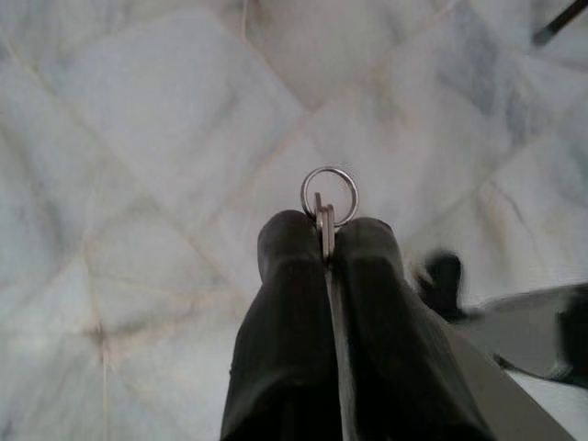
- Depth reading at the spot at pixel column 212, row 39?
- That's 62.0 cm.
- How far back from the lens is the spot at pixel column 24, row 57?
- 59.9 cm or so.
- Does the spot at pixel column 66, row 139 fall at a range of less than 31 cm from the camera? True or false?
- False.
- Can you tell how far the spot at pixel column 263, row 45 is from the camera?
- The depth is 62.5 cm.
- Where along the depth axis is the spot at pixel column 435, row 102, counting from the camera?
- About 64.4 cm.
- Estimate the camera's range to the spot at pixel column 362, row 141.
- It's 63.6 cm away.
